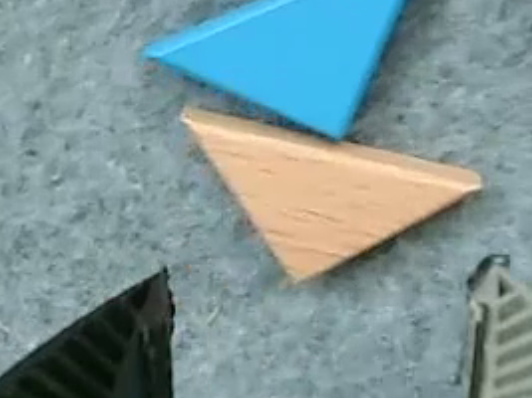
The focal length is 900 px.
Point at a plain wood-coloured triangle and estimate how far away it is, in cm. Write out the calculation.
Pixel: (323, 199)
Opposite edges: (303, 277), (333, 145)
Size in the image = sqrt((333 - 303)^2 + (277 - 145)^2) = 135 px
Physical size ≈ 2.3 cm
Depth = focal length * physical size / size in the image = 900 * 2.3 / 135 = 15.3 cm
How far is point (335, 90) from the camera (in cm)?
13.8
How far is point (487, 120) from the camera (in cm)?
14.6
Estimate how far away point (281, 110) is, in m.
0.140
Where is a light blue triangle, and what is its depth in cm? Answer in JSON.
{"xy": [295, 50], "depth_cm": 13.7}
